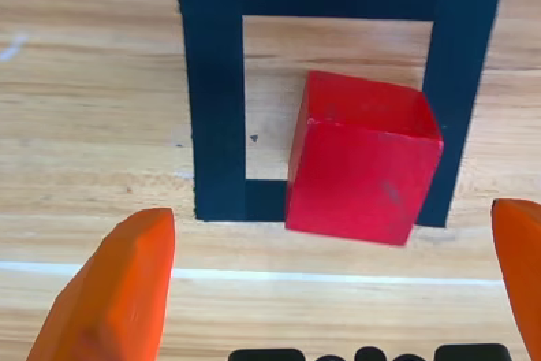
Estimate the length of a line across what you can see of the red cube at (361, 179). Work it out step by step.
Physical span ≈ 5.2 cm
Edges: (352, 236), (378, 83)
Apparent span = √((378 − 352)² + (236 − 83)²) = 155 px
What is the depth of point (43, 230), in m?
0.224
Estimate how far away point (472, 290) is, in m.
0.240
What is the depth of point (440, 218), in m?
0.218
